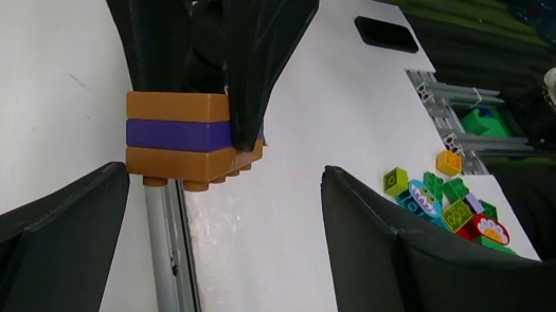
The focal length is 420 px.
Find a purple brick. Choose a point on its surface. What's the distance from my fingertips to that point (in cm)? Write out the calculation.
Where the fingertips would meet: pixel (219, 175), depth ~ 14.9 cm
Purple brick: pixel (178, 135), depth ~ 14.0 cm
Ahead = object depth - fingertip depth = 14.0 - 14.9 = -0.9 cm
Right of the fingertips ~ -1.3 cm
Down from the fingertips ~ -1.4 cm
Distance = sqrt(ahead**2 + right**2 + down**2) = sqrt((-0.9)**2 + (-1.3)**2 + (-1.4)**2) = 2.1 cm
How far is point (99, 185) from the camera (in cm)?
12.1
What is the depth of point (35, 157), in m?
0.448
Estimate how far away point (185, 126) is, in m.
0.140
